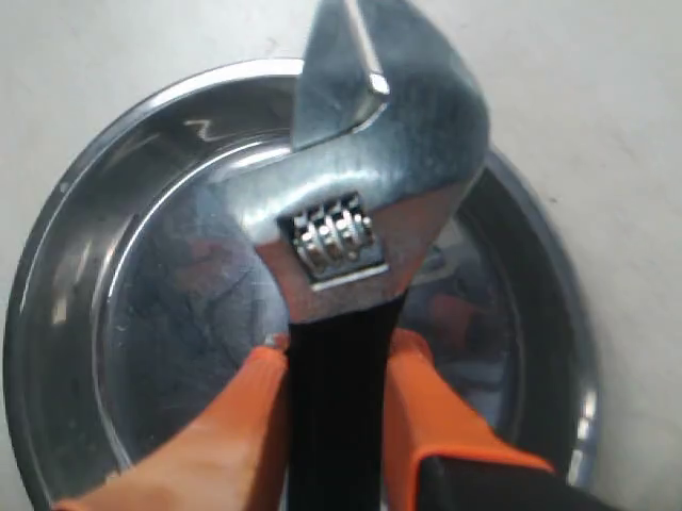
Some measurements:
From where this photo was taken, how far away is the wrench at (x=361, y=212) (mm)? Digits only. 92
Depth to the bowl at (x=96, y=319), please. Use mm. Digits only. 249
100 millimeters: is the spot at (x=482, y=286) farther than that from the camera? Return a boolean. True
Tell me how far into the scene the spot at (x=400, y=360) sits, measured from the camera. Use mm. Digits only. 103
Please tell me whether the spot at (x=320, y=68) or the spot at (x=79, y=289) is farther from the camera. spot at (x=79, y=289)
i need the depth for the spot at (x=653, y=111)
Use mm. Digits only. 204
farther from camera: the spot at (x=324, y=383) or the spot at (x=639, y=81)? spot at (x=639, y=81)
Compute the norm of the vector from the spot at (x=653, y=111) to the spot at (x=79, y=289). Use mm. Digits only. 254
